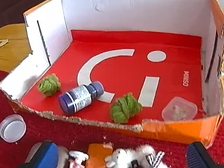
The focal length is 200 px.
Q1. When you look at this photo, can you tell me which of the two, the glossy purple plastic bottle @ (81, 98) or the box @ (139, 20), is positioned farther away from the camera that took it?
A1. the box

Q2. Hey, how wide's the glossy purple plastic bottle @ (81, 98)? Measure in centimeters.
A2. ~3.0 centimeters

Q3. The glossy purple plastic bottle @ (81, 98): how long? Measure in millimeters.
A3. ~64 millimeters

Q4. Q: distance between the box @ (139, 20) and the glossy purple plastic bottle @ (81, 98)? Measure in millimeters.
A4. ~205 millimeters

